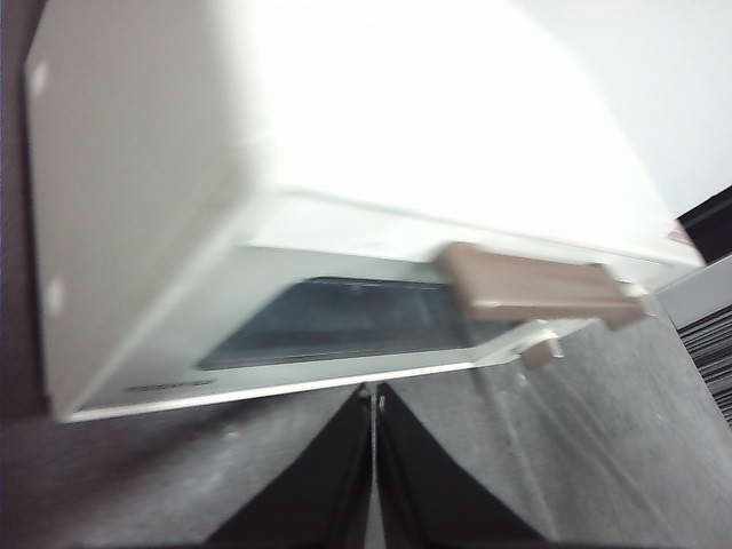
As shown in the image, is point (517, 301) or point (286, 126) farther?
point (517, 301)

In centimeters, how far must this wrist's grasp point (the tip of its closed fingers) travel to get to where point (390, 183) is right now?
5.8

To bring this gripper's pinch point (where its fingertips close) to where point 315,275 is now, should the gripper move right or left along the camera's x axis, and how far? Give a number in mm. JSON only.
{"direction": "left", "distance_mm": 21}

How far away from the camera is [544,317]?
19.8 cm

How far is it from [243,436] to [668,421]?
25.25 inches

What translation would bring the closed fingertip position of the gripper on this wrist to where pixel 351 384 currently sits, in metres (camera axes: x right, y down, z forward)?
(-0.018, 0.050, 0.251)

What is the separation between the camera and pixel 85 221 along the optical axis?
0.194 metres

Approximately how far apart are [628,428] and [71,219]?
632mm

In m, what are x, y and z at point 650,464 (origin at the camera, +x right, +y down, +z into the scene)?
(0.324, 0.224, 0.615)

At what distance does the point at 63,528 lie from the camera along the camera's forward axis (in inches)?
8.89

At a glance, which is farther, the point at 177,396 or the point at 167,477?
the point at 167,477

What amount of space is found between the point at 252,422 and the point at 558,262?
0.197 m

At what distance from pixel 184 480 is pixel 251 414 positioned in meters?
0.054

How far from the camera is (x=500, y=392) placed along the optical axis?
1.613 ft

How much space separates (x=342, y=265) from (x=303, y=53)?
0.066m

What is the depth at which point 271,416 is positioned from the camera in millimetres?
319

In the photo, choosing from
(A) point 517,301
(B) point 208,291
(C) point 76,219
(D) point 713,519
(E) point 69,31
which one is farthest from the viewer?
(D) point 713,519

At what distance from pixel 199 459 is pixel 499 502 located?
0.243m

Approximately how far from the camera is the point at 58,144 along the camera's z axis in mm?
227

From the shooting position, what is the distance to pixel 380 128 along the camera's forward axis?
153 mm

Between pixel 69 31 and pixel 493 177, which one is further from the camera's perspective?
pixel 69 31

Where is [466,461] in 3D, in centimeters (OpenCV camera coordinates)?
(7.2, 14.8, 41.4)

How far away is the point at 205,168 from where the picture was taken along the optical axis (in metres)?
0.128

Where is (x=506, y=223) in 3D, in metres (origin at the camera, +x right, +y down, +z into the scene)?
(0.046, -0.018, 0.183)

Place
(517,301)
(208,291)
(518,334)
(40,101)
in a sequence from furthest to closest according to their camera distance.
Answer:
(518,334)
(40,101)
(517,301)
(208,291)

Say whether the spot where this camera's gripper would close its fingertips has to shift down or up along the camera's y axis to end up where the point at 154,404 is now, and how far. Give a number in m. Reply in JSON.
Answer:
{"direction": "down", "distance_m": 0.030}

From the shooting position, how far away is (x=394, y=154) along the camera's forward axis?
151 mm
